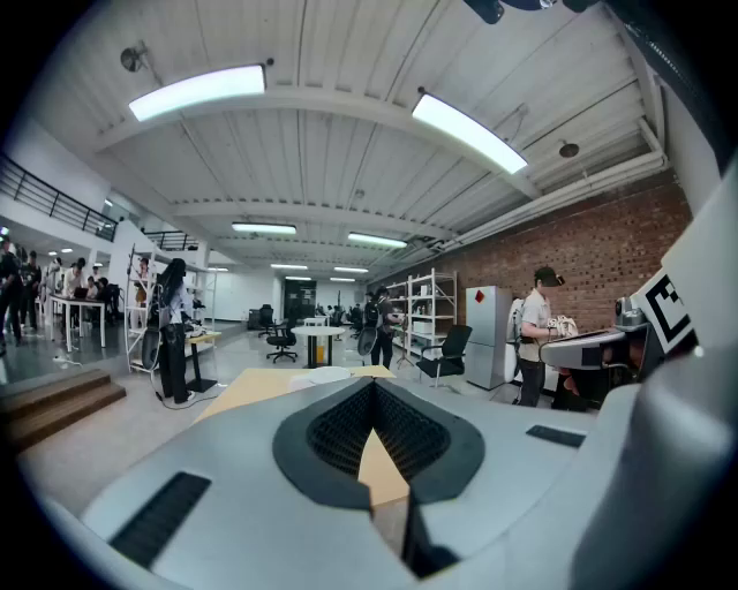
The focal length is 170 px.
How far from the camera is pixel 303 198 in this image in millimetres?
2495

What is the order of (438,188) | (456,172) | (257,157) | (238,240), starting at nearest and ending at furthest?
1. (257,157)
2. (456,172)
3. (438,188)
4. (238,240)

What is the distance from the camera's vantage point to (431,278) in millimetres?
3389

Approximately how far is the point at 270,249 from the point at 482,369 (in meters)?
5.70

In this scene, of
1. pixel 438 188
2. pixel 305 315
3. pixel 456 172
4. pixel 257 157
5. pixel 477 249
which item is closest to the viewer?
pixel 257 157

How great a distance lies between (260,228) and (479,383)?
4.41 meters

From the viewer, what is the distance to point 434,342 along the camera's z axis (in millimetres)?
3269

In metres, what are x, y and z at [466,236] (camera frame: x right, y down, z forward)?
(1.773, -1.062, 2.942)

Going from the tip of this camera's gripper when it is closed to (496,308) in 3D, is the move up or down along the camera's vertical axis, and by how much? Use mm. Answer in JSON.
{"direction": "down", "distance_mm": 155}

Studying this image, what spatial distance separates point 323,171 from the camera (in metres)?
1.90

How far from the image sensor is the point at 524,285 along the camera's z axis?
7.170 ft

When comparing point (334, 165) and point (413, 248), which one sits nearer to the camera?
point (334, 165)

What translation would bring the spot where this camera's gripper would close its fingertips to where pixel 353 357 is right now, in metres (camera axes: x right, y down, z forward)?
(-0.423, 1.428, 3.735)

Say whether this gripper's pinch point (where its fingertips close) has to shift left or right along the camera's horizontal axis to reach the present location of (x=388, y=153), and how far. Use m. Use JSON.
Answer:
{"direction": "right", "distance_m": 0.175}

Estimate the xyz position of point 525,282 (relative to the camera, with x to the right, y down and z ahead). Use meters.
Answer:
(2.362, -0.162, 2.167)

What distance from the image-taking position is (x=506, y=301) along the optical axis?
225.3 cm

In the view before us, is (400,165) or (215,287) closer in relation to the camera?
(400,165)

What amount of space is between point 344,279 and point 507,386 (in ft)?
17.51

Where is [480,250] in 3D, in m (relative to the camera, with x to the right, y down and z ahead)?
(2.119, -0.837, 3.029)

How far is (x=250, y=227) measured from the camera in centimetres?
261.5

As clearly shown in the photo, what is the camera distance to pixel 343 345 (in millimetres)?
4930

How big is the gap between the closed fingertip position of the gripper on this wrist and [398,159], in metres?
2.29

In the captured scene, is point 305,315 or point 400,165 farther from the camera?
point 305,315

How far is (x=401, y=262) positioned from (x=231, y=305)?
573.9 cm

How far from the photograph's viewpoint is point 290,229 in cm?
281.8

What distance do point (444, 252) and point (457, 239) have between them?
748 millimetres

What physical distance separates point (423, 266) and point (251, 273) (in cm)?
539.7
